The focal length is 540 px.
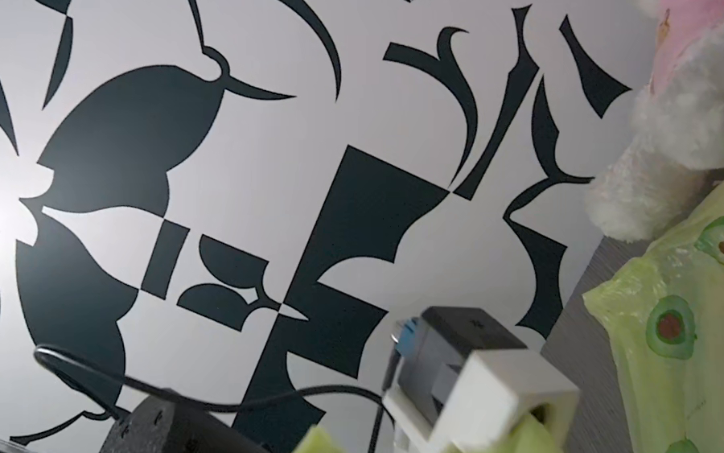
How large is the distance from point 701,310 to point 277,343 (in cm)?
48.6

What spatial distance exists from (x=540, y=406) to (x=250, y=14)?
52.6cm

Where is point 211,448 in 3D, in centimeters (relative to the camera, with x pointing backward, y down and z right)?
(-21.9, 8.1, -6.0)

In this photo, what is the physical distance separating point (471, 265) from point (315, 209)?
20.5 centimetres

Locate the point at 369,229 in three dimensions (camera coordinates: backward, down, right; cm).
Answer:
(-66.6, 0.2, 0.8)

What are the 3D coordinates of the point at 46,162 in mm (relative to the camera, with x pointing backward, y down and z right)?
(-624, -71, -369)

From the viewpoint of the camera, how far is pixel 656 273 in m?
0.430

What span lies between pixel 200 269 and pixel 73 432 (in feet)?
0.946

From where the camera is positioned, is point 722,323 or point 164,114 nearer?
point 722,323

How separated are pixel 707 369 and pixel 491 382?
0.911 feet

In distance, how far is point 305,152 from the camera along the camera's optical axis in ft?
2.074

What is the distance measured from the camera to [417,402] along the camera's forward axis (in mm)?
172

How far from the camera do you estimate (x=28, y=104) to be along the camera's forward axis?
0.602 m

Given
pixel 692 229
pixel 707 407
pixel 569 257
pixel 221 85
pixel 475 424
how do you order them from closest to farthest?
pixel 475 424 < pixel 707 407 < pixel 692 229 < pixel 221 85 < pixel 569 257

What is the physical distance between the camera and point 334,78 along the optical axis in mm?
606

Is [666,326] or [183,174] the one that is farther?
[183,174]

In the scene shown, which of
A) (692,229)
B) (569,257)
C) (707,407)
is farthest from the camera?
(569,257)

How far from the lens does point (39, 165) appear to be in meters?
0.624

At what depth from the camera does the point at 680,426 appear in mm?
370

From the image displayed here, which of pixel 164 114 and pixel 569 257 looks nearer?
pixel 164 114

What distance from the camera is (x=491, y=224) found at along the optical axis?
2.191 feet

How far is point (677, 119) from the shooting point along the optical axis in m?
0.336

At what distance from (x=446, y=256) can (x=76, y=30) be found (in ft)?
1.608
